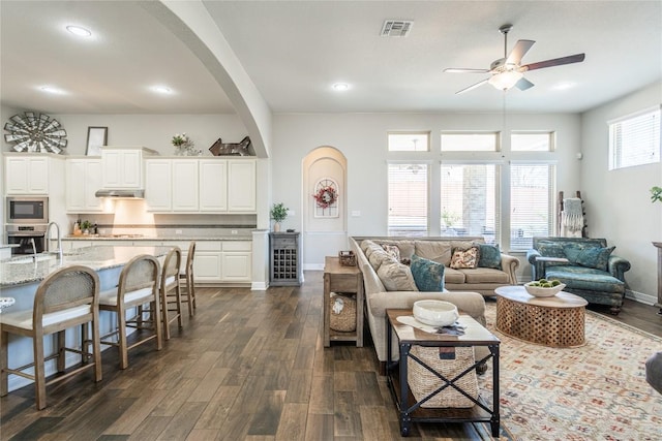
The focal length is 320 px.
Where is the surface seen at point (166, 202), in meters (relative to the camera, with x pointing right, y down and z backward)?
(-3.04, -0.32, -5.89)

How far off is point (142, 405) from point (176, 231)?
4469 mm

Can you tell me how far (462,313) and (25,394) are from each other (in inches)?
132

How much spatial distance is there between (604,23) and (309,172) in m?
5.79

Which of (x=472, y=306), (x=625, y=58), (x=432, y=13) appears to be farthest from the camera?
(x=625, y=58)

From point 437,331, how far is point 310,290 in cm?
372

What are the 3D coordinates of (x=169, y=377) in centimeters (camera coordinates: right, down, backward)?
(-134, 130, -264)

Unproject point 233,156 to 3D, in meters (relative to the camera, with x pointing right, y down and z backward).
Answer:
(-1.80, -1.18, -5.89)

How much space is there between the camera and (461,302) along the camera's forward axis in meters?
2.56

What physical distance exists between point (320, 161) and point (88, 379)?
621 cm

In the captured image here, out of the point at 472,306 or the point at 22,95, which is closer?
the point at 472,306

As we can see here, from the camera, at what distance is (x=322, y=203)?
25.8 feet

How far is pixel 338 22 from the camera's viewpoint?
3.19m

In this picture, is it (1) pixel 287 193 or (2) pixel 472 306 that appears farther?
(1) pixel 287 193

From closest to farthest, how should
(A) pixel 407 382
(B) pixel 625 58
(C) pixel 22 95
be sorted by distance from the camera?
(A) pixel 407 382 → (B) pixel 625 58 → (C) pixel 22 95

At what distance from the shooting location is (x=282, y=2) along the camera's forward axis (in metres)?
2.89

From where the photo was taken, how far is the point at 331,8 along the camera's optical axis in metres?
2.98

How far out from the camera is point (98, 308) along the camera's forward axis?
2.68 m

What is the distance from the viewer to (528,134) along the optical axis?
628cm

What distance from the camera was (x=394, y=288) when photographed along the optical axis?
106 inches

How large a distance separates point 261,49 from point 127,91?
2678mm

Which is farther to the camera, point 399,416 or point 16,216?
point 16,216

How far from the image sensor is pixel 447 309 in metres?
2.27
